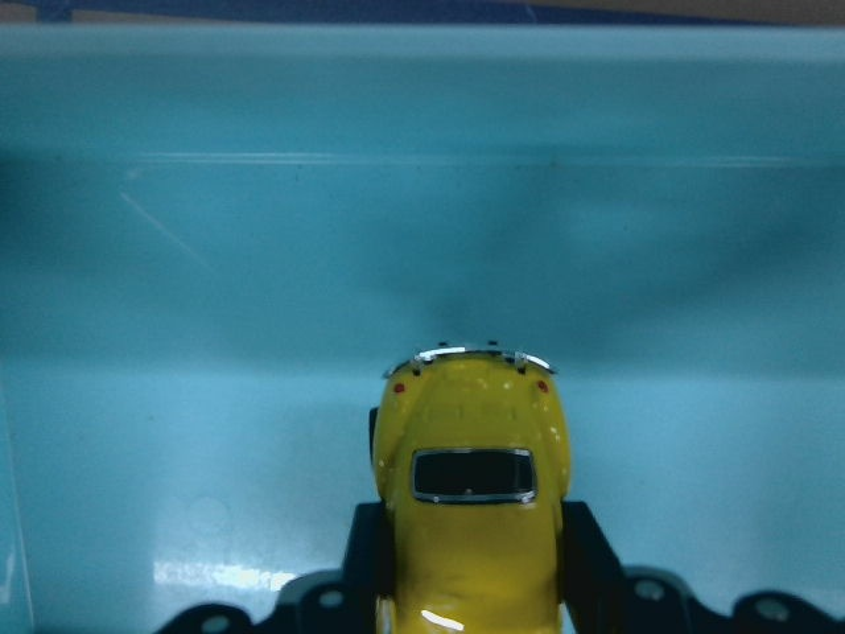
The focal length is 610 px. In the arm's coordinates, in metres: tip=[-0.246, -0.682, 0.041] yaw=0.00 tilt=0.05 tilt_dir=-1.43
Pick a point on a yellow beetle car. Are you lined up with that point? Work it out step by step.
Yellow beetle car: at (468, 425)
Going straight down, the gripper lands at: (471, 542)
Gap right in the picture ~ -0.002 m
Gap up in the picture ~ 0.036 m
Picture right, in the arm's axes = (cos(yaw), sin(yaw)) = (cos(0.00), sin(0.00)) = (1.000, 0.000)
Picture up, in the arm's axes = (-sin(yaw), cos(yaw)) = (0.000, 1.000)
Move = gap right * picture right + gap up * picture up = -0.002 * (1.000, 0.000) + 0.036 * (0.000, 1.000) = (-0.002, 0.036) m
New position = tip + move = (-0.246, -0.682) + (-0.002, 0.036) = (-0.248, -0.646) m
Length of the move = sqrt((-0.002)**2 + 0.036**2) = 0.036 m
Lined up (within 0.02 m)? 0.036 >= 0.02, so no
